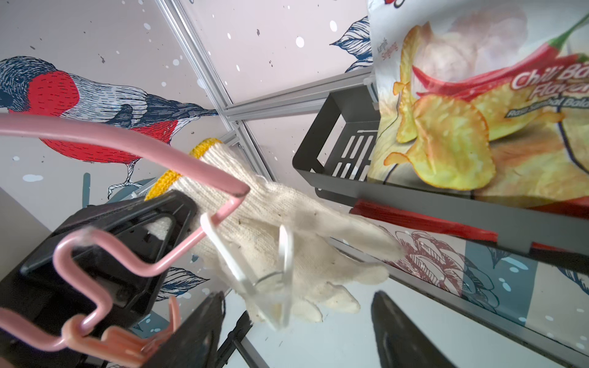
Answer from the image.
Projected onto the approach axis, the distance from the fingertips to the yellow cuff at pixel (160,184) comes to 4.3 cm.
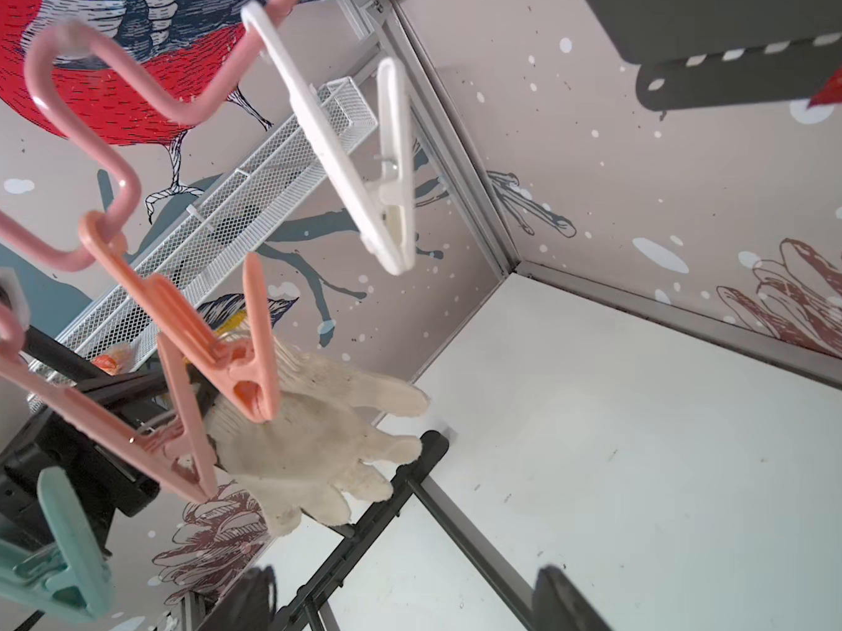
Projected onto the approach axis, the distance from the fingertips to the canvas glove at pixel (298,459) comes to 15.8 cm.
